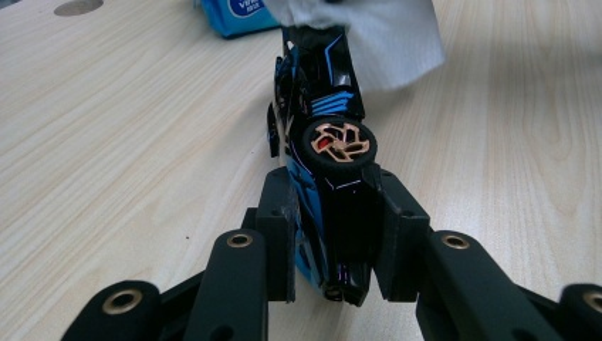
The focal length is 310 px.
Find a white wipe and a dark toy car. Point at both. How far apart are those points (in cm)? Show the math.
White wipe: pixel (395, 47), depth ≈ 14.9 cm
Dark toy car: pixel (323, 144), depth ≈ 7.9 cm
Offset in the image plane ≈ 6.7 cm
Depth offset = 14.9 − 7.9 = 7.0 cm
Distance = √(offset in the image plane² + depth offset²) = √(6.7² + 7.0²) = 9.7 cm
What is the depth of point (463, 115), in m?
0.19
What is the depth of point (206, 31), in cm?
27.9
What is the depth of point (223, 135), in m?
0.19
